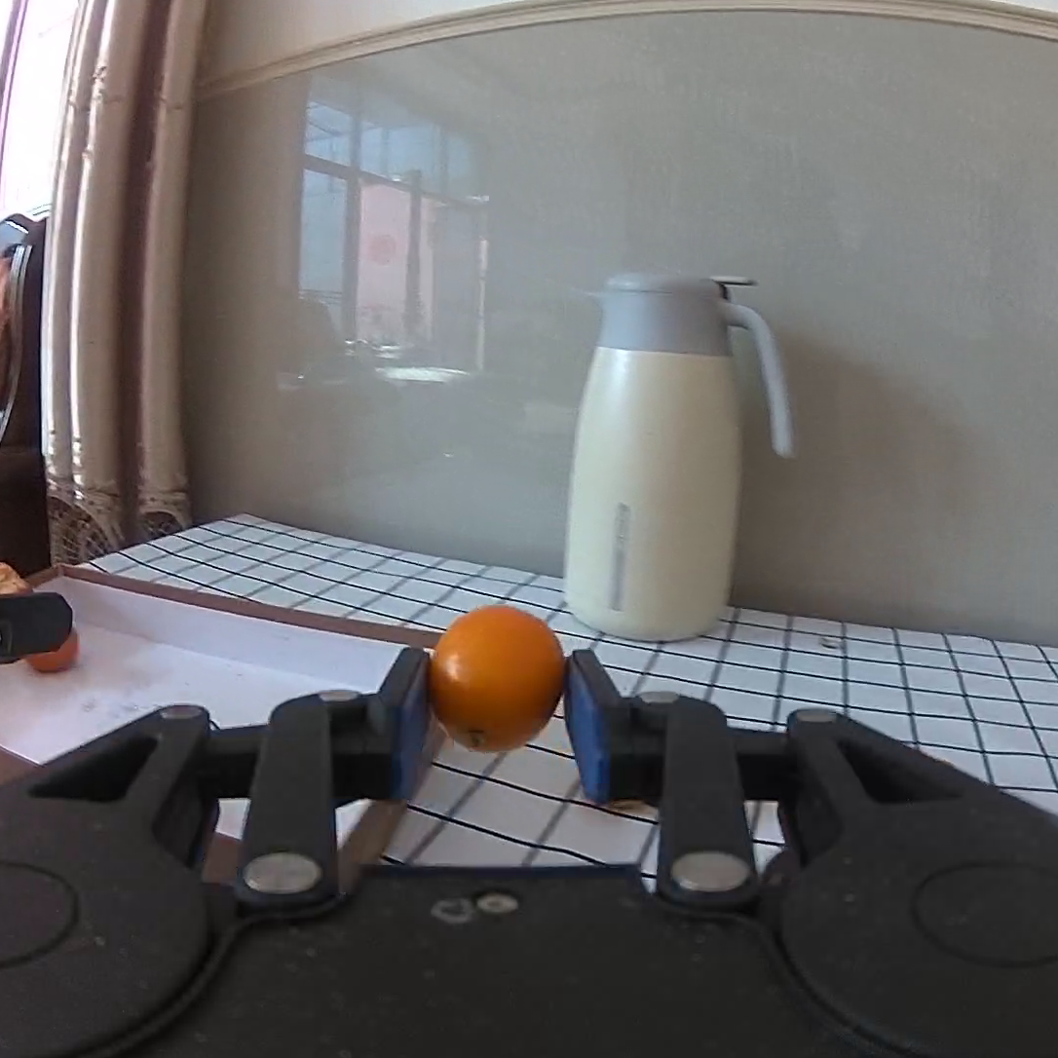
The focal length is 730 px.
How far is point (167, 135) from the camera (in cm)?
72.2
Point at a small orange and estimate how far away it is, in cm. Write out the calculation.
Position in the image: (497, 669)
Edges: (462, 743), (527, 613)
Apparent size = √((527 − 462)² + (743 − 613)²) = 145 px
Real size ≈ 2.8 cm
Depth = focal length × real size / apparent size = 730 × 2.8 / 145 = 14.1 cm
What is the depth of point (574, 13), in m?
0.593
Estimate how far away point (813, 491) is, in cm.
58.2
